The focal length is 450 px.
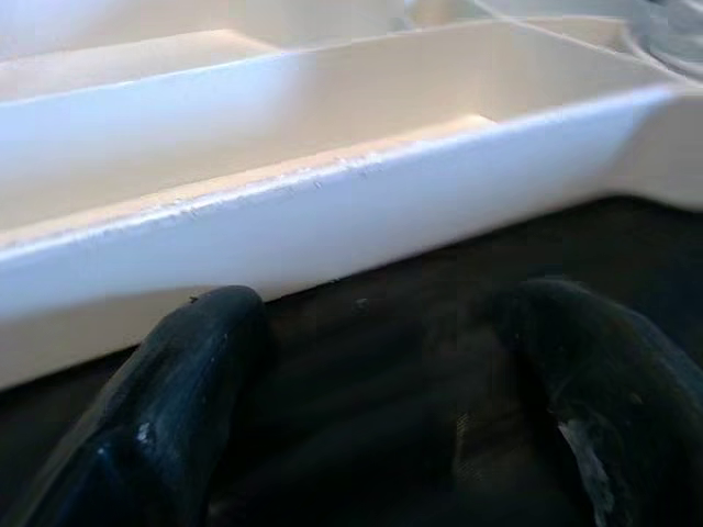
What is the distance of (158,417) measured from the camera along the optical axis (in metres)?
0.06

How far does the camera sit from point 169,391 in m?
0.06

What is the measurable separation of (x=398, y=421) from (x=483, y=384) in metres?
0.02

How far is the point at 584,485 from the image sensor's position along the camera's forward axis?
2.87 inches

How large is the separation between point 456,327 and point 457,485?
1.37 inches

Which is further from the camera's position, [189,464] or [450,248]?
[450,248]

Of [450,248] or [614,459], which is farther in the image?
[450,248]

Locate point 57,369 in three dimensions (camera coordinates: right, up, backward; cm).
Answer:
(-6.0, -2.3, -8.9)

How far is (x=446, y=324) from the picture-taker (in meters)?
0.10

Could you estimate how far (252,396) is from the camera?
0.09 m

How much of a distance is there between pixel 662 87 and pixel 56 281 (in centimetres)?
15.3

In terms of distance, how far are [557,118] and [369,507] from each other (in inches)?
3.59

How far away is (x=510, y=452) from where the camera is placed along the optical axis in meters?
0.08

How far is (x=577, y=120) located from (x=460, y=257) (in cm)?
4.3

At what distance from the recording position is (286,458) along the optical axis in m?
0.08

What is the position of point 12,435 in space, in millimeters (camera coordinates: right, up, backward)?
(-62, -32, -80)

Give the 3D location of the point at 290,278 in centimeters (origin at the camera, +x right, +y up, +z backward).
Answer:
(-1.4, -0.5, -10.3)

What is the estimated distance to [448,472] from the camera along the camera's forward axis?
0.08 metres

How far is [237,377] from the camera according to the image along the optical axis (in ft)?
0.26
